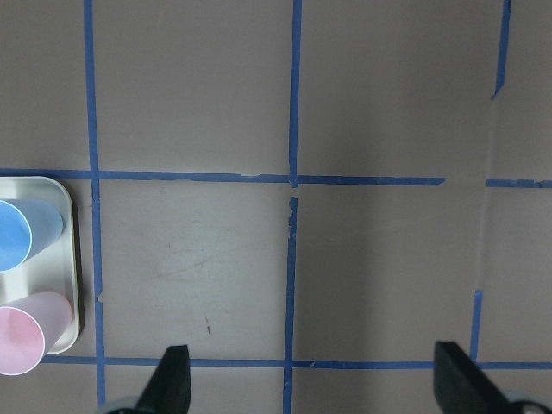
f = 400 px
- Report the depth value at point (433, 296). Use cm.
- approximately 51.0 centimeters
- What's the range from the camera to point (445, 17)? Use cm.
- approximately 46.5 centimeters
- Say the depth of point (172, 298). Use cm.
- approximately 50.5 centimeters
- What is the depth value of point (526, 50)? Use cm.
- approximately 47.1 centimeters
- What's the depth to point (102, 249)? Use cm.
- approximately 49.5 centimeters
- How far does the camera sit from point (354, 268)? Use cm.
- approximately 50.3 centimeters
